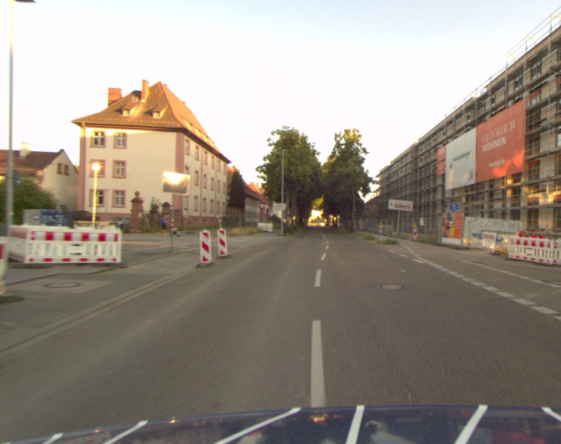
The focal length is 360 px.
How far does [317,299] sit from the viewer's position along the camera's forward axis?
25.2 feet

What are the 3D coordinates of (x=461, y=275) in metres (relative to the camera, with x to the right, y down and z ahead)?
(5.84, 1.71, 10.66)

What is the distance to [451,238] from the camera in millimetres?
21121

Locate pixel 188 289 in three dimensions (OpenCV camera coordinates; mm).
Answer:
(-2117, 1675, 9753)

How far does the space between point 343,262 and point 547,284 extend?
728cm

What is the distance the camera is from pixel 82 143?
46099 mm

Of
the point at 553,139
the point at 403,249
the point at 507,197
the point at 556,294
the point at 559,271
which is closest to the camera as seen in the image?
the point at 556,294

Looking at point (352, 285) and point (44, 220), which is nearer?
point (352, 285)

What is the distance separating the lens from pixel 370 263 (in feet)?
46.3

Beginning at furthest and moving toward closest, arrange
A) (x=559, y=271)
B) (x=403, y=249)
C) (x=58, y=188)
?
(x=58, y=188) > (x=403, y=249) > (x=559, y=271)

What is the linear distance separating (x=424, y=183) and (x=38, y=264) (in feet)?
183

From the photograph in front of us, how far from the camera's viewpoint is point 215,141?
62.1 m

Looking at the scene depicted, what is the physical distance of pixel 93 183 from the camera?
46.0 m

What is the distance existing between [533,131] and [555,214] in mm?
6819

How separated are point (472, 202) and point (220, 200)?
39720 millimetres

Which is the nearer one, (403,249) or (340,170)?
(403,249)

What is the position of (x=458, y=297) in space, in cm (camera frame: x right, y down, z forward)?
(399, 168, 738)

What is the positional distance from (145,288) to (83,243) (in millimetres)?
3474

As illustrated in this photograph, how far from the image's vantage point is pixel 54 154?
49638 mm

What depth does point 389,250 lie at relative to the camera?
21239mm

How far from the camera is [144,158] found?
45429 millimetres

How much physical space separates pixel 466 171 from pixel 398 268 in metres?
30.7

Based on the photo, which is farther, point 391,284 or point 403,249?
point 403,249
